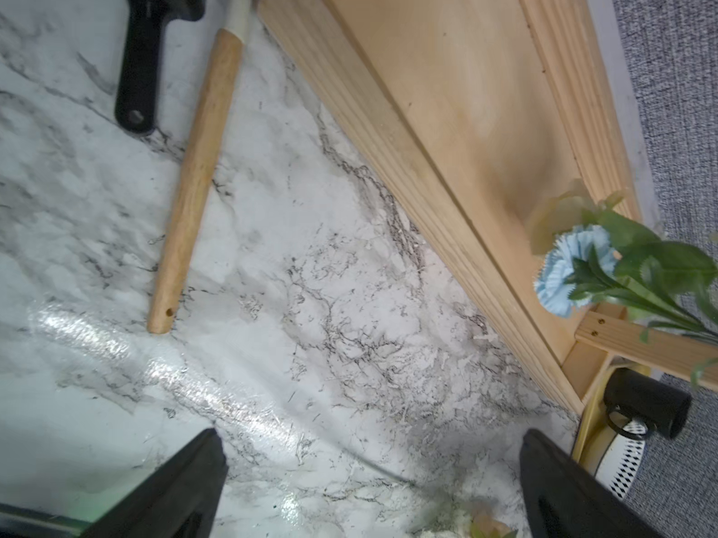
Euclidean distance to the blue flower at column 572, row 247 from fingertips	22.6 cm
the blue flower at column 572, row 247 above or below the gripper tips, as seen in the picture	above
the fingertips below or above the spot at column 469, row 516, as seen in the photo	above
